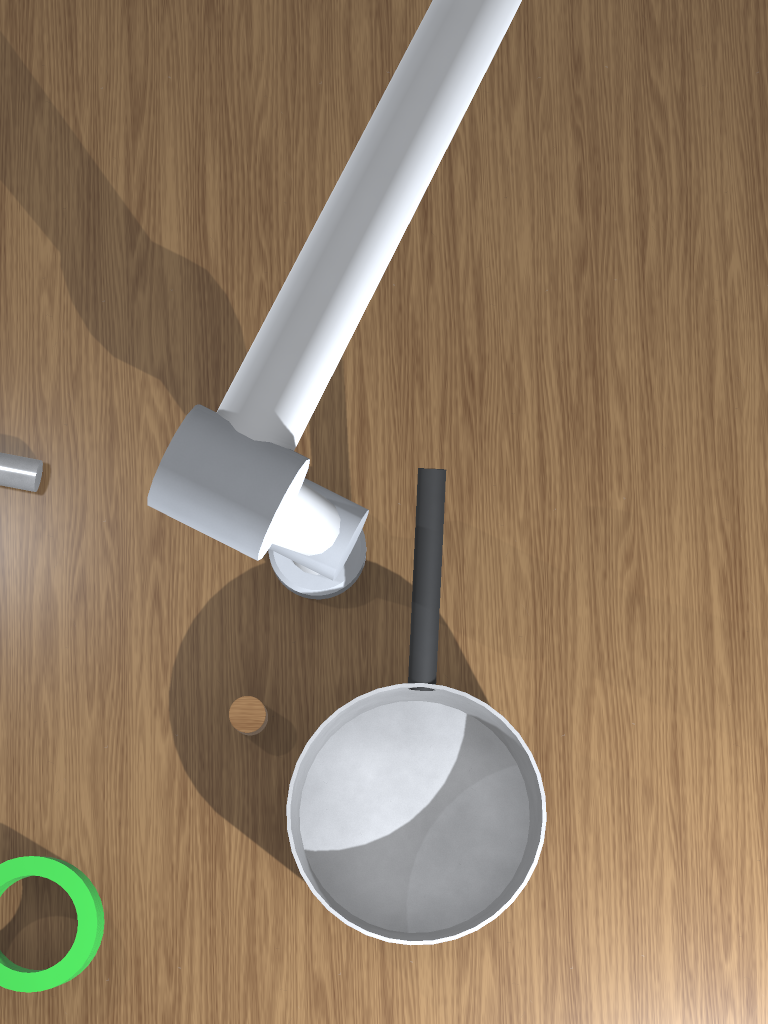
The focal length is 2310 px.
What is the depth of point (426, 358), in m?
1.95
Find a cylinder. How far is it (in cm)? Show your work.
Location: (248, 715)
Edges: (229, 715), (267, 715)
Span in pixels = 267 - 229 = 38 px
True span ~ 3.1 cm
Depth = focal length * true span / span in pixels = 2310 * 3.1 / 38 = 188.4 cm
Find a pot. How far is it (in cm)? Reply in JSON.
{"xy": [417, 789], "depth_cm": 188.6}
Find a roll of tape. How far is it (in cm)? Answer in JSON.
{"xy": [85, 930], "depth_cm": 182.6}
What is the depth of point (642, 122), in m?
1.98
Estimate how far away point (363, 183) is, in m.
1.28
